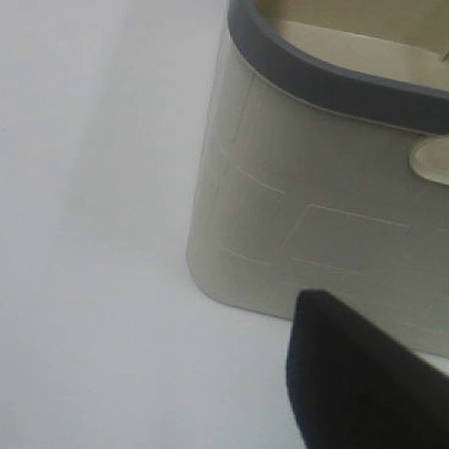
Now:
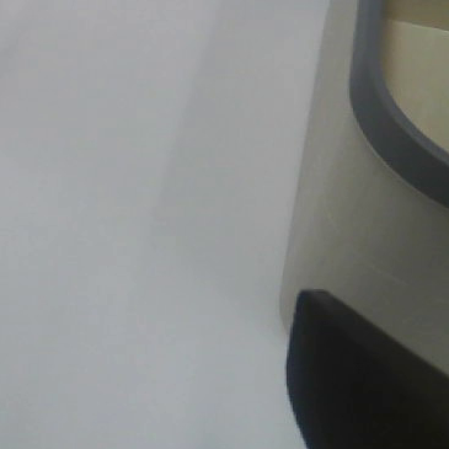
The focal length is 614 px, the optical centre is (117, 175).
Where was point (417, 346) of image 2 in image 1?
[301, 258]
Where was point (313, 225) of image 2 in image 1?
[209, 161]
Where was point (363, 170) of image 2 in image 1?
[242, 87]
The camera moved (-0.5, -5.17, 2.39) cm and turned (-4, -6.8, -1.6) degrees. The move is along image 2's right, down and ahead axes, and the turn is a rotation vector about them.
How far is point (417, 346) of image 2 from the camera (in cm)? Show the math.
Same point in image 1: (301, 258)
Lens distortion: small
Corrected for the turn = (301, 258) rotated by (4, 6.8, 1.6) degrees = (380, 224)
Parallax in y = 224 − 346 = -122 px
Pixels from centre = 224 − 175 = 49 px
Depth = (focal length × move down − pixels from centre × move ahead) ÷ parallax = (614 × (-5.17) − 49 × 2.39) ÷ (-122) = (-3174.38 − 117.11) ÷ (-122) = -3291.49 ÷ (-122) = 27.0 cm
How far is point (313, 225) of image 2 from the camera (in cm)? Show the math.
Same point in image 1: (209, 161)
Lens distortion: small
Corrected for the turn = (209, 161) rotated by (4, 6.8, 1.6) degrees = (287, 121)
Parallax in y = 121 − 225 = -104 px
Pixels from centre = 121 − 175 = -54 px
Depth = (focal length × move down − pixels from centre × move ahead) ÷ parallax = (614 × (-5.17) − (-54) × 2.39) ÷ (-104) = (-3174.38 − (-129.06)) ÷ (-104) = -3045.32 ÷ (-104) = 29.3 cm
